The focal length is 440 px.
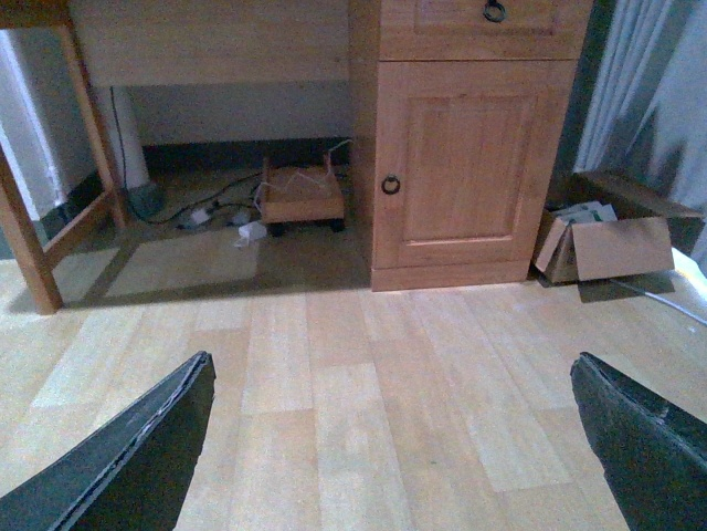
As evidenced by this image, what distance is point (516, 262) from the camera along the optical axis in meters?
1.13

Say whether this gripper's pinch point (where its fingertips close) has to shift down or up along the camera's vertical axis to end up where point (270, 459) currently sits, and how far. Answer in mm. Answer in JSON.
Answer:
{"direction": "down", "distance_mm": 280}

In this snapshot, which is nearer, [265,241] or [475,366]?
[475,366]

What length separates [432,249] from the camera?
1.09 m

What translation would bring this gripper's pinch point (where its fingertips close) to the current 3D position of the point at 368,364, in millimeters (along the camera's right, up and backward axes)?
(21, -166, -786)

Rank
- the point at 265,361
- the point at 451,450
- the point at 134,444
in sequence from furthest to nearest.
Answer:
the point at 265,361 > the point at 451,450 > the point at 134,444

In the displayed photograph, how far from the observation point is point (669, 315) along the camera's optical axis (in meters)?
1.00

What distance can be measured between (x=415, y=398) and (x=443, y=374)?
87 mm

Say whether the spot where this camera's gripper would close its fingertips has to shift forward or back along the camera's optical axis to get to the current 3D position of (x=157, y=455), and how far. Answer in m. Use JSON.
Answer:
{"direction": "back", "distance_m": 0.024}

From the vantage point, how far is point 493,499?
2.101ft

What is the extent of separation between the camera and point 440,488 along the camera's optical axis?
655mm

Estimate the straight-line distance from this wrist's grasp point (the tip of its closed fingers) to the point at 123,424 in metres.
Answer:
0.05

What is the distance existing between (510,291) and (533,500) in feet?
1.81

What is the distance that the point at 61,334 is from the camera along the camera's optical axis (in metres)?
0.97

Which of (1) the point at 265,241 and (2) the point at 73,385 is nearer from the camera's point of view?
(2) the point at 73,385

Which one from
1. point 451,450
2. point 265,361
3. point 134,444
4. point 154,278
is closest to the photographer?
point 134,444

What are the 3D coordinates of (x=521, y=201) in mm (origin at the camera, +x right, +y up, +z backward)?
(401, 164, -1048)

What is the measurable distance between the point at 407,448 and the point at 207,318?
0.55m

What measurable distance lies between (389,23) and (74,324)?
0.94 metres

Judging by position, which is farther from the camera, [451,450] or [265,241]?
[265,241]

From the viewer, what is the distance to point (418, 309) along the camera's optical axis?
1038 mm

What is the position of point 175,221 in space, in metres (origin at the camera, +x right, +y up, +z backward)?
(-0.598, 0.164, -1.468)

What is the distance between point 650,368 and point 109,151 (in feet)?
4.93

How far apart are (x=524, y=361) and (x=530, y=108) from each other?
0.54 meters

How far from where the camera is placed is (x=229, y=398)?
812 millimetres

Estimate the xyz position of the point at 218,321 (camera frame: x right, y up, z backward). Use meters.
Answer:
(-0.311, -0.116, -1.009)

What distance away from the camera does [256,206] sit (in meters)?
1.53
